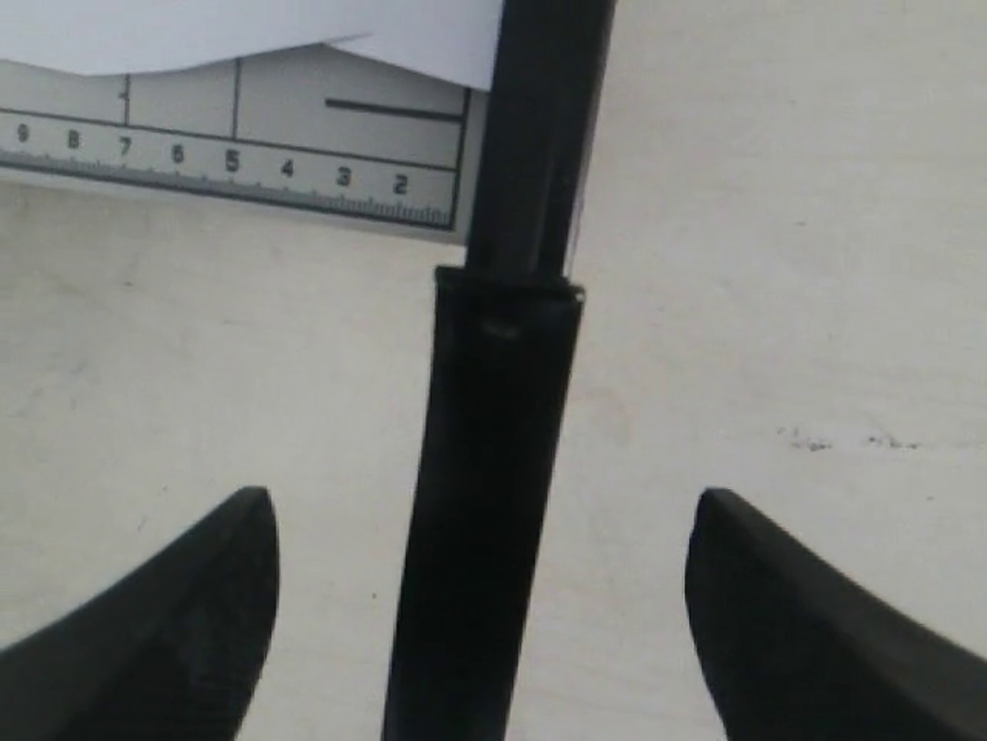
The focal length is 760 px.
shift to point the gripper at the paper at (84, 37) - left by 6.9 centimeters; up by 7.5 centimeters
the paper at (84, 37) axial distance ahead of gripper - 4.0 centimeters
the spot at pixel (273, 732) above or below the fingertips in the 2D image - below
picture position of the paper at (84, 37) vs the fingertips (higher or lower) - higher
